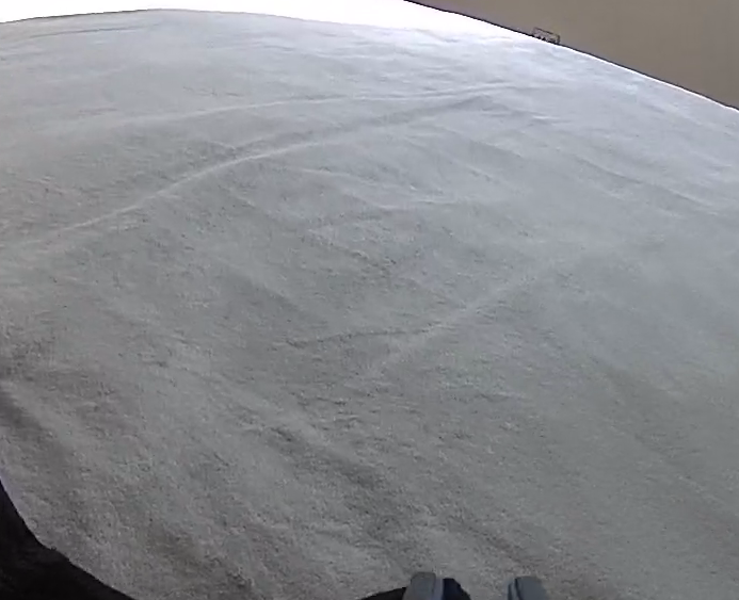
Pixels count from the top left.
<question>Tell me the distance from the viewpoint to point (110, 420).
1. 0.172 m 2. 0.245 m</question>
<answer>2. 0.245 m</answer>
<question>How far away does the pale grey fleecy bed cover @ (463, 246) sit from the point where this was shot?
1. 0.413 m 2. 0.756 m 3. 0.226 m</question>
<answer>1. 0.413 m</answer>
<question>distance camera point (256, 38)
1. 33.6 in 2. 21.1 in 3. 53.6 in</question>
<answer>1. 33.6 in</answer>
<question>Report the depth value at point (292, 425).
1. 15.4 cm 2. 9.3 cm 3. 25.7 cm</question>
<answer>3. 25.7 cm</answer>
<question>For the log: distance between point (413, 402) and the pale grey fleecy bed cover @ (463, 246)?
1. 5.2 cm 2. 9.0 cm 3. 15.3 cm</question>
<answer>3. 15.3 cm</answer>
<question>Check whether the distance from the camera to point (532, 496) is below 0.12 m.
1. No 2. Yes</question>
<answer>1. No</answer>
